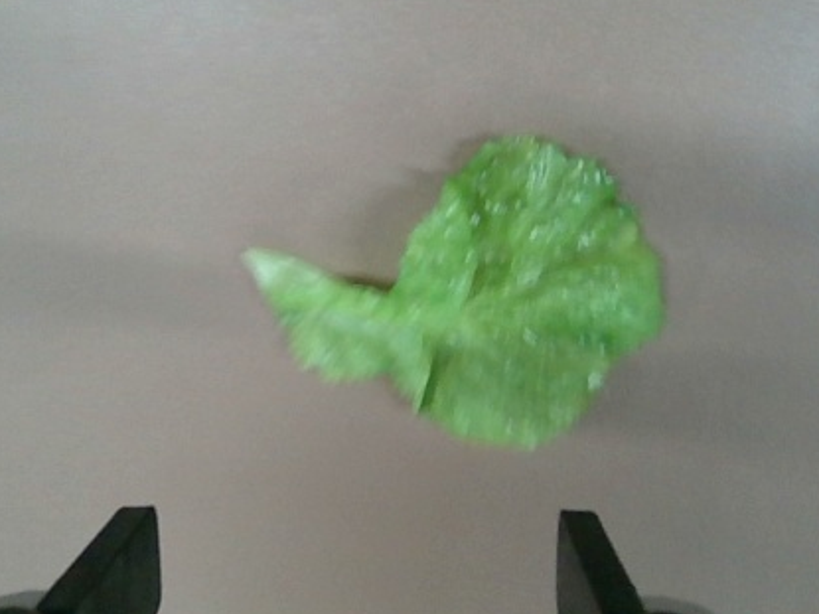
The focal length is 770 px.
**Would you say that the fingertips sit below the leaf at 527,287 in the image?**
yes

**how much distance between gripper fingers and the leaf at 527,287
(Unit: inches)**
7 inches

